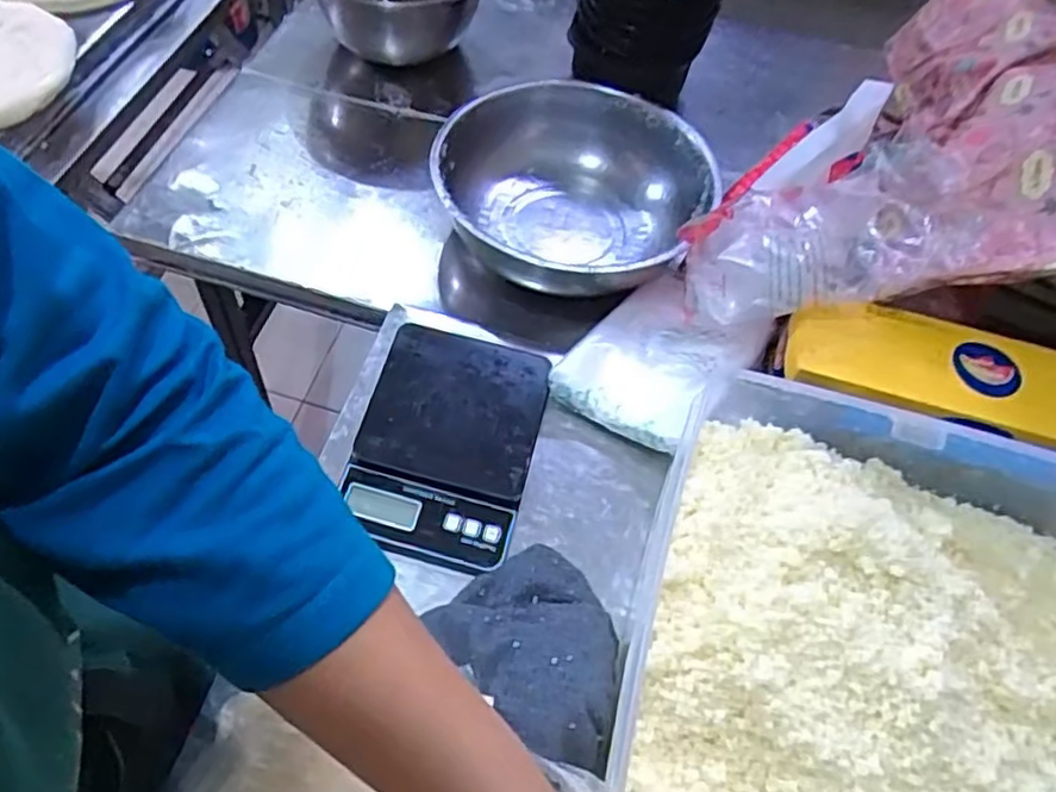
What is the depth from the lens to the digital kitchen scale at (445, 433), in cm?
57.6
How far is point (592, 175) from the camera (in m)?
0.694
